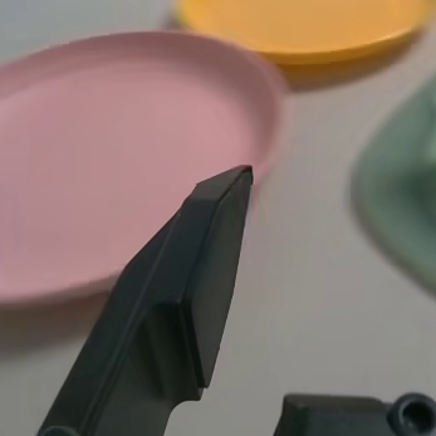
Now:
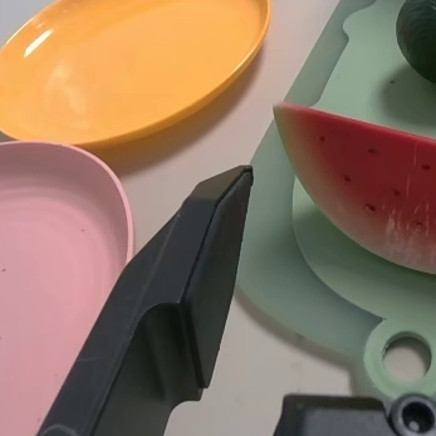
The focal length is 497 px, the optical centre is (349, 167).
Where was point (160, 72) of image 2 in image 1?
[326, 23]
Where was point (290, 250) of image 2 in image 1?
[413, 195]
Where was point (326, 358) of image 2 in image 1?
[427, 292]
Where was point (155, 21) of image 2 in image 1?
out of view
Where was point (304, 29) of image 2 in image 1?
out of view
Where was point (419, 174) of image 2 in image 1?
out of view
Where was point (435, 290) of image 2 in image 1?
out of view
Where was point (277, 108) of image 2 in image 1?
out of view
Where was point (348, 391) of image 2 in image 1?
out of view
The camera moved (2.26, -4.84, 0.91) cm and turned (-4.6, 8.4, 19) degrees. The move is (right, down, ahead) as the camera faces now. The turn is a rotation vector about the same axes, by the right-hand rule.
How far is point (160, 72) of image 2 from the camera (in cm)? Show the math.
In image 1: (326, 23)
Lens distortion: small
Corrected for the turn = (326, 23) rotated by (4.6, -8.4, -19) degrees = (196, 4)
Parallax in y = 4 - 72 = -68 px
Pixels from centre = 4 - 167 = -163 px
Depth = (focal length × move down - pixels from centre × move ahead) / parallax = (497 × (-4.84) - (-163) × 0.91) / (-68) = (-2405.48 - (-148.33)) / (-68) = -2257.15 / (-68) = 33.2 cm
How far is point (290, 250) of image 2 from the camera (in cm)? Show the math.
In image 1: (413, 195)
Lens distortion: small
Corrected for the turn = (413, 195) rotated by (4.6, -8.4, -19) degrees = (340, 145)
Parallax in y = 145 - 250 = -105 px
Pixels from centre = 145 - 167 = -22 px
Depth = (focal length × move down - pixels from centre × move ahead) / parallax = (497 × (-4.84) - (-22) × 0.91) / (-105) = (-2405.48 - (-20.02)) / (-105) = -2385.46 / (-105) = 22.7 cm
